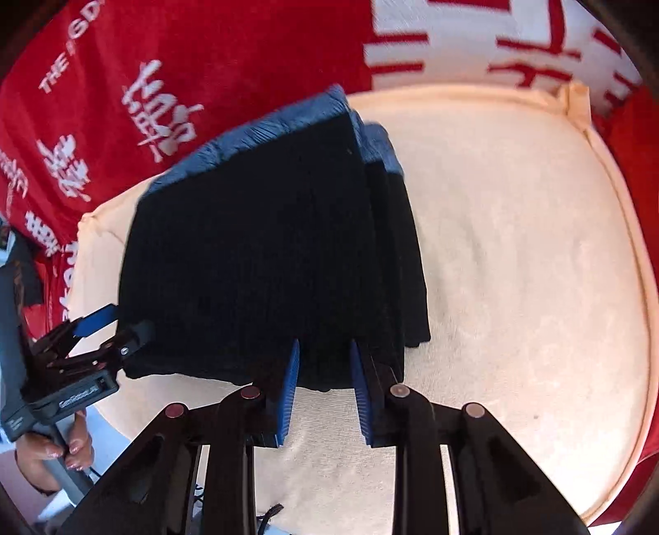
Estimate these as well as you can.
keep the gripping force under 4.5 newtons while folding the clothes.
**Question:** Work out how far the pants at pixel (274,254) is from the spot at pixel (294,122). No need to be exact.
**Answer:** 0.09 metres

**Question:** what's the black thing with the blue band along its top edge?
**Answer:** a folded piece of clothing

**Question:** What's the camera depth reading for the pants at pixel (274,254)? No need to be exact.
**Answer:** 0.14 metres

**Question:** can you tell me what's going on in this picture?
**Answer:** a black garment with a blue band is lying folded on a cream padded surface, with red fabric printed with white characters behind it. two black gripper jaws with blue tips reach in from the bottom, and a person's hand holds another gripper on the left, touching the garment's edge.

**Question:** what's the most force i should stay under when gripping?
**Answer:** 4.5 newtons

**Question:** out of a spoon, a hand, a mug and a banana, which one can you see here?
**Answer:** hand

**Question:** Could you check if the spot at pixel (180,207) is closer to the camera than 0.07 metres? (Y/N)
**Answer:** N

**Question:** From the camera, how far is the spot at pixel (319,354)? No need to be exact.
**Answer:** 0.12 metres

